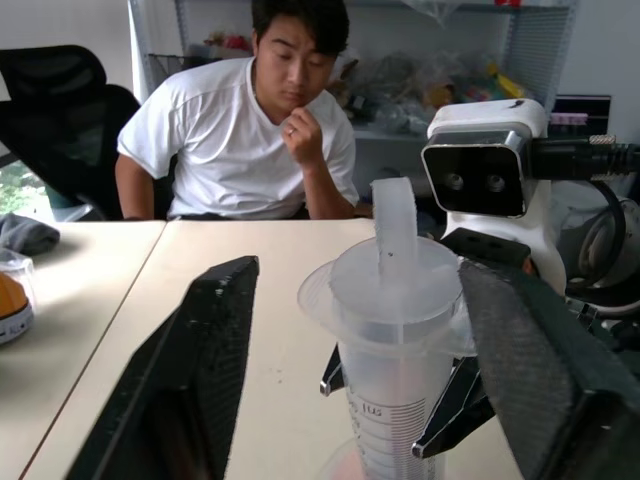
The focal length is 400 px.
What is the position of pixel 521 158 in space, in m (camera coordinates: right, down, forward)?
(0.078, -0.032, 0.150)

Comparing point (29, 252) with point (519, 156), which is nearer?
point (519, 156)

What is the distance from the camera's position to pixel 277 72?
0.809 meters

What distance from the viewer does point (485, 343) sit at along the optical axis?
0.087 metres

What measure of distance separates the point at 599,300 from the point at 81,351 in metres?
0.447

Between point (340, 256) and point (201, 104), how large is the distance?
2.715ft

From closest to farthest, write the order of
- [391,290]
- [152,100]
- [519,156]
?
[391,290], [519,156], [152,100]

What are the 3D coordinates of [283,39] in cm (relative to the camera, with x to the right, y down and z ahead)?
(-7.0, -39.8, 76.6)

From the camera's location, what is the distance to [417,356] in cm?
11.7

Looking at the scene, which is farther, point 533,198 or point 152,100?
point 152,100

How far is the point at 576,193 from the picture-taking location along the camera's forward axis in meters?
0.243

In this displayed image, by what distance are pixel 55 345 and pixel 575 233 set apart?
447mm

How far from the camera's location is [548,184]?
0.561 ft

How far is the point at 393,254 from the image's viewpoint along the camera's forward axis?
0.117 meters

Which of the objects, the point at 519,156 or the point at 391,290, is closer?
the point at 391,290

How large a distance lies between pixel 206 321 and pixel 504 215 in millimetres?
148

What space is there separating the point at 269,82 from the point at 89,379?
0.672m

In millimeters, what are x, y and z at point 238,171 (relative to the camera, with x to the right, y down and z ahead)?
(-192, -169, 936)

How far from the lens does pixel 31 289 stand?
40.1 cm

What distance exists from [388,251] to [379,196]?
16mm

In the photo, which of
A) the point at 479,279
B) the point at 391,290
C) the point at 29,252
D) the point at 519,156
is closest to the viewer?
the point at 479,279

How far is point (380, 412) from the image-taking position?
0.139 metres

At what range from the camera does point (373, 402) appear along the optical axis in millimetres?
138
